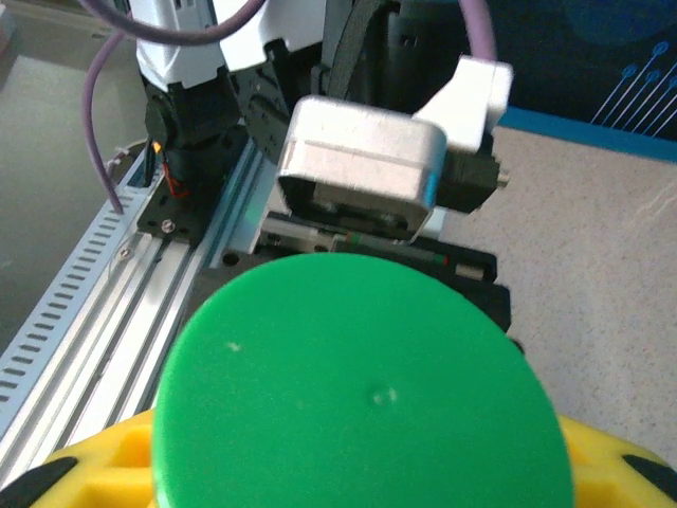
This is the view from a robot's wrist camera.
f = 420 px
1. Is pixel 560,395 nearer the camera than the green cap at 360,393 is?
No
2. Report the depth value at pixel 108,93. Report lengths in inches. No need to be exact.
23
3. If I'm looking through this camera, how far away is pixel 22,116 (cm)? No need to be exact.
52
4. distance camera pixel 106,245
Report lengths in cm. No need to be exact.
43
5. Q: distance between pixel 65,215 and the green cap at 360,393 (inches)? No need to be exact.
20
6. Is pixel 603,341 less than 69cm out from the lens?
Yes
